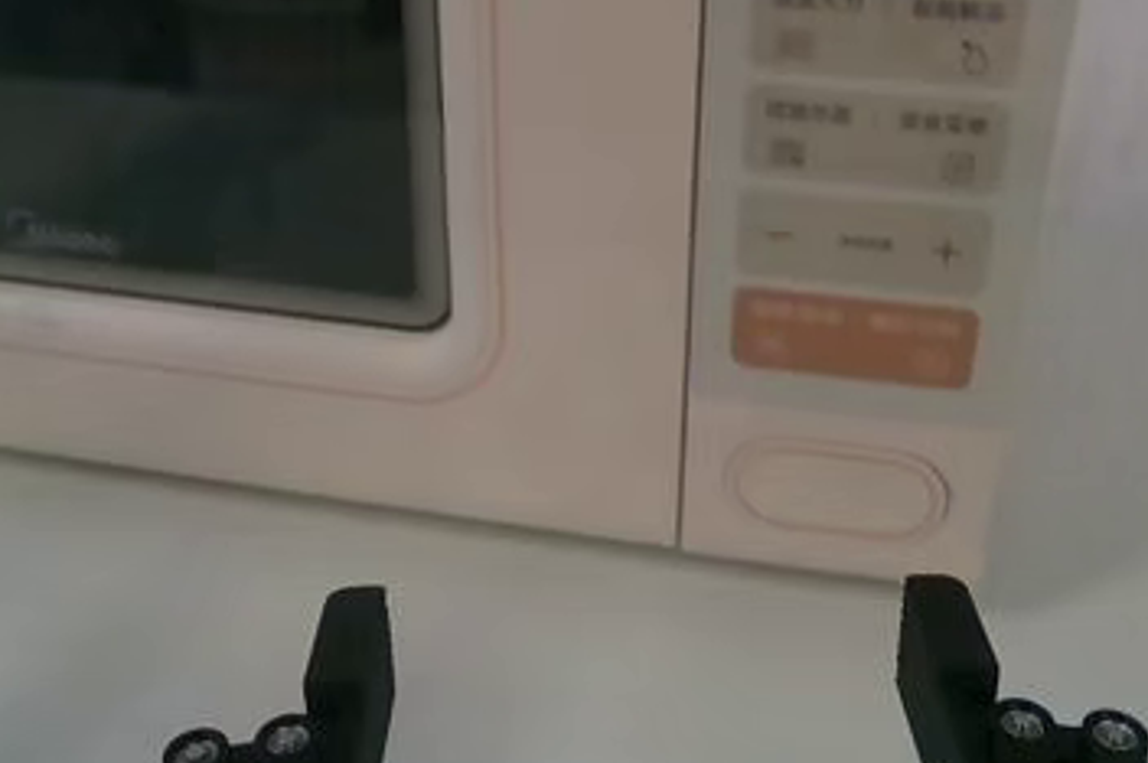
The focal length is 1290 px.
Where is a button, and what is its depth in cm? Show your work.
Location: (807, 487)
Edge pixels: (727, 479), (948, 501)
Size in pixels = √((948 − 727)² + (501 − 479)²) = 222 px
Actual size ≈ 5.7 cm
Depth = focal length × actual size / size in pixels = 1290 × 5.7 / 222 = 33.1 cm
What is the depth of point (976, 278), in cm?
30.1
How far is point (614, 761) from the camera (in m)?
0.31
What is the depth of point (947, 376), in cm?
31.3
